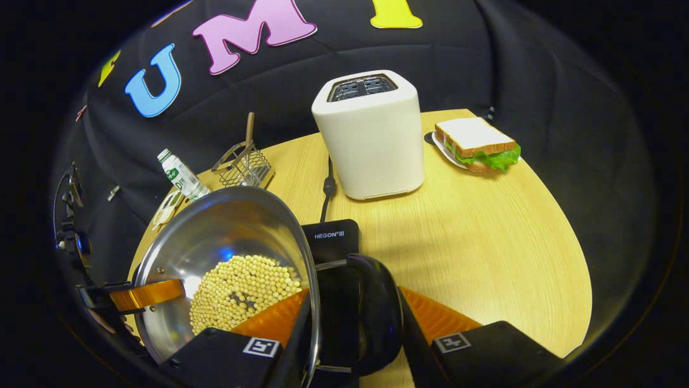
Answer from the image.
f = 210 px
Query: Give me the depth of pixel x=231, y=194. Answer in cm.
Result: 19.8 centimetres.
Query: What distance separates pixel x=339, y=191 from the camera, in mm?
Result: 335 millimetres.
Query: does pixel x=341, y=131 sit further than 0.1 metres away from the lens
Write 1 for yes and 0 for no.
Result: 1
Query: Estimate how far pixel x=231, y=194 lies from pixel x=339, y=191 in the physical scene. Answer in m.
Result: 0.180 metres.
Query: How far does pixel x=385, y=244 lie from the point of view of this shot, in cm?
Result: 24.0 centimetres.
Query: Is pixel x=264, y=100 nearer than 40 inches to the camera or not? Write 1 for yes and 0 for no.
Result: 1
